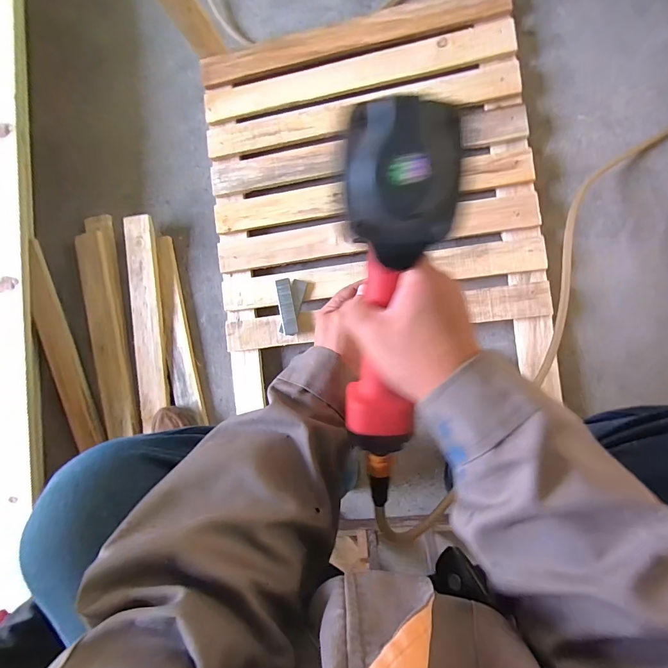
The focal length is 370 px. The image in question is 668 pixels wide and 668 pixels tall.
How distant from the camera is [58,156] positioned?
3.193 feet

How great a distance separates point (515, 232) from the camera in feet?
2.163

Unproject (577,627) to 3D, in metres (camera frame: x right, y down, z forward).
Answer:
(0.136, 0.163, 0.203)

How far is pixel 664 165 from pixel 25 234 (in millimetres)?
1242

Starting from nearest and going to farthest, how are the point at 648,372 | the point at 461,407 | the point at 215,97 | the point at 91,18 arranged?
the point at 461,407
the point at 648,372
the point at 215,97
the point at 91,18

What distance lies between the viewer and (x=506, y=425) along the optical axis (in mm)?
222

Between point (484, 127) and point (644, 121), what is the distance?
0.274m

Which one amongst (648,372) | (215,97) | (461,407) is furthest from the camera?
(215,97)

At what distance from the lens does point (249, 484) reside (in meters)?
0.313

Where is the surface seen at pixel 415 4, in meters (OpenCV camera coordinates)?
(0.154, -0.625, 0.693)

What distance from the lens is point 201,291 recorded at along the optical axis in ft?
2.620

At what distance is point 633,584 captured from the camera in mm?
195

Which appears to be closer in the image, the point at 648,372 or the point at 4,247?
the point at 648,372

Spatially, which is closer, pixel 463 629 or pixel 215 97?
pixel 463 629

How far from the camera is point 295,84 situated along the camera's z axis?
0.753 meters

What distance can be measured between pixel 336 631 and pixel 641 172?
837mm

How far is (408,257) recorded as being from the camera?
0.228 metres

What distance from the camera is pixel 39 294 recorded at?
79.6cm

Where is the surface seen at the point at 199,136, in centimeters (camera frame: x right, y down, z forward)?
(-30.4, -44.4, 82.2)

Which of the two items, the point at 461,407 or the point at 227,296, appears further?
the point at 227,296

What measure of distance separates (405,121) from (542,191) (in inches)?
23.59

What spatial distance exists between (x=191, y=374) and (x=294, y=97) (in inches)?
24.62

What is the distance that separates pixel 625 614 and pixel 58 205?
1.269 m
